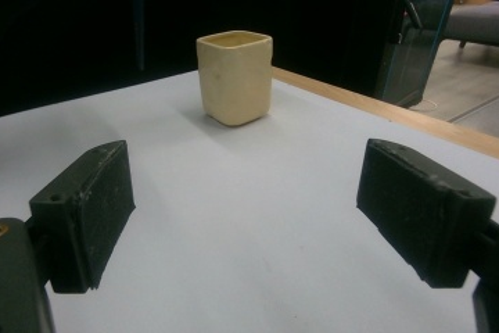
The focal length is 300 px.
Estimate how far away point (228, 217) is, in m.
0.28
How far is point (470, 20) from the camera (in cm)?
212.8
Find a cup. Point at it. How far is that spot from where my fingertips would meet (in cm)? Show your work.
Where the fingertips would meet: at (247, 184), depth ≈ 11.2 cm
Cup: at (233, 75), depth ≈ 37.9 cm
Forward = object depth − fingertip depth = 37.9 − 11.2 = 26.7 cm
Right of the fingertips ≈ 0.3 cm
Down from the fingertips ≈ -12.0 cm
Straight-line distance = √(forward² + right² + down²) = √(26.7² + 0.3² + (-12.0)²) = 29.3 cm
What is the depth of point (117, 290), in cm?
22.2
